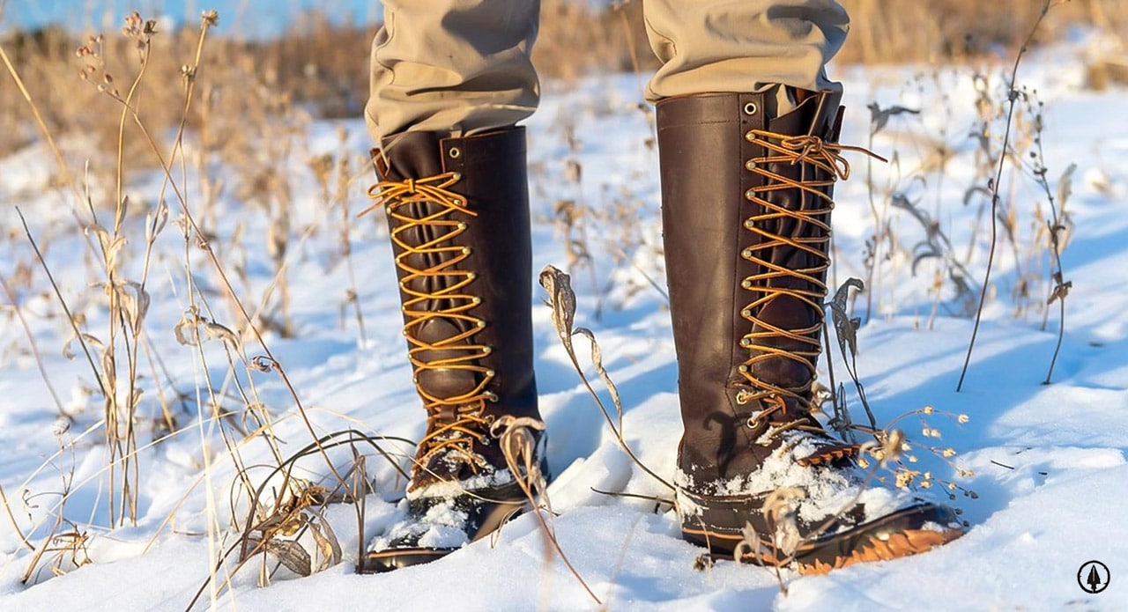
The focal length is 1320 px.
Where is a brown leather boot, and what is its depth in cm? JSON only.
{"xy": [766, 338], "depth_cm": 129.6}
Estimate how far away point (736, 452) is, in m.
1.298
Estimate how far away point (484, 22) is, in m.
1.386
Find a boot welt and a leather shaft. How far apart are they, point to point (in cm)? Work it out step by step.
Boot welt: pixel (846, 541), depth ≈ 120.0 cm
Leather shaft: pixel (722, 264), depth ≈ 128.8 cm
Gap in the image plane ≈ 27.5 cm
Depth gap = 128.8 − 120.0 = 8.8 cm
Straight-line distance = √(gap in the image plane² + depth gap²) = √(27.5² + 8.8²) = 28.9 cm
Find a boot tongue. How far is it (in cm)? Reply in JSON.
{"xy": [792, 260], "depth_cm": 128.8}
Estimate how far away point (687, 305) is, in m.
1.321
